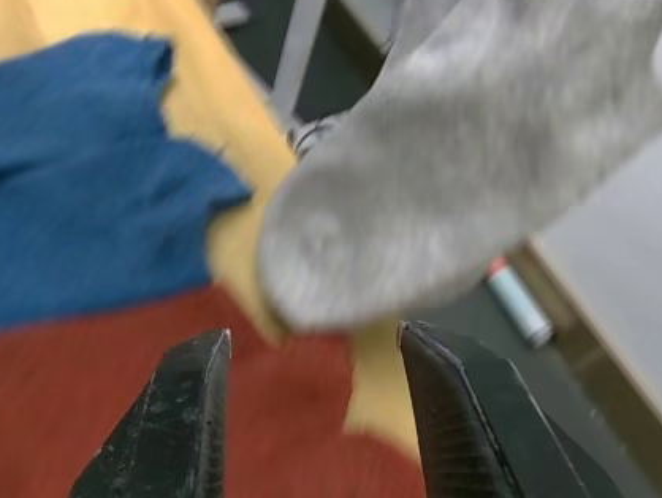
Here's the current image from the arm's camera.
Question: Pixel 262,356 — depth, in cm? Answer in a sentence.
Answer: In camera coordinates, pixel 262,356 has a depth of 26.4 centimetres.

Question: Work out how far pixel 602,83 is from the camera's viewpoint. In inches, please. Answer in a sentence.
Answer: From the viewpoint of this photo, pixel 602,83 is 7.4 inches away.

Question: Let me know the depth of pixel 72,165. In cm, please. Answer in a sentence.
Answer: Pixel 72,165 is at a depth of 29.3 centimetres.

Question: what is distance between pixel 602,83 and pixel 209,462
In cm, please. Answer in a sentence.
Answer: distance from pixel 602,83 to pixel 209,462 is roughly 16.5 centimetres

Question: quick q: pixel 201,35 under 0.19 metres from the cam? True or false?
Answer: false

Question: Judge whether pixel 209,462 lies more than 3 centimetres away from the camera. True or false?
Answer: true

